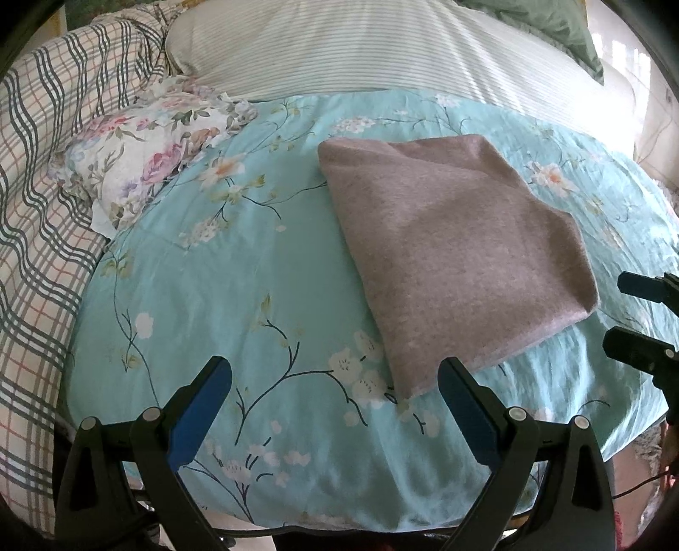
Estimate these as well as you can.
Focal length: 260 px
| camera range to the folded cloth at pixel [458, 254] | 19.0 cm |
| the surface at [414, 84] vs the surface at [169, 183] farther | The surface at [414, 84] |
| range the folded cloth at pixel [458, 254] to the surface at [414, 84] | 50.7 cm |
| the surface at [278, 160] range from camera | 37.1 cm |
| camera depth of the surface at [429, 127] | 39.1 cm |
